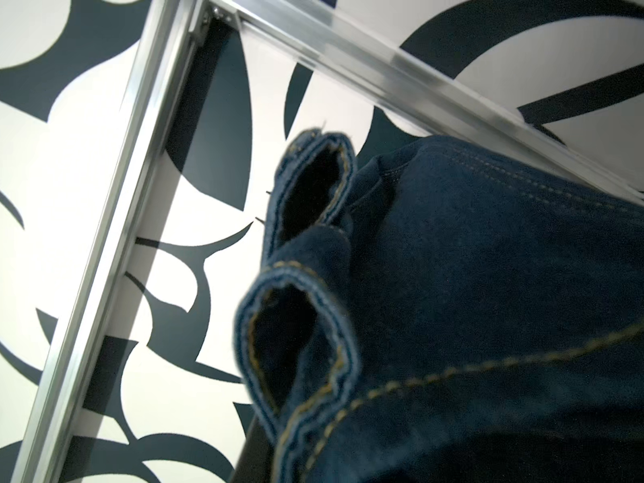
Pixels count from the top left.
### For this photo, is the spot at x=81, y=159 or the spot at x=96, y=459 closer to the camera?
The spot at x=81, y=159.

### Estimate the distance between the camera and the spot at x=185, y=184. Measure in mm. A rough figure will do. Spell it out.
Two hundred sixty-two millimetres.

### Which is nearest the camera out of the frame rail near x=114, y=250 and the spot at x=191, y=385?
The frame rail near x=114, y=250.

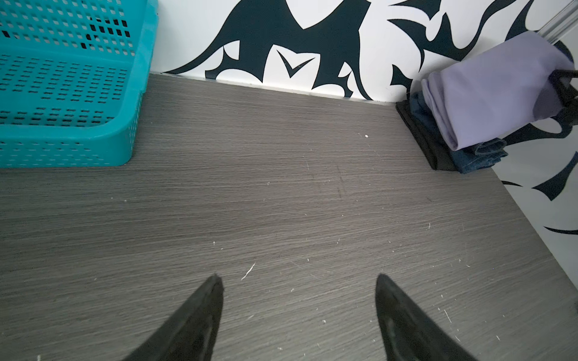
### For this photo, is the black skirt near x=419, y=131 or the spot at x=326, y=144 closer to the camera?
The spot at x=326, y=144.

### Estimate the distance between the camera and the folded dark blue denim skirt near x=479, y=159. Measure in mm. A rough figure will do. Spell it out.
Four hundred fifty-four millimetres.

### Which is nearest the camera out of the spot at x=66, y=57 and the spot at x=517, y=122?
The spot at x=66, y=57.

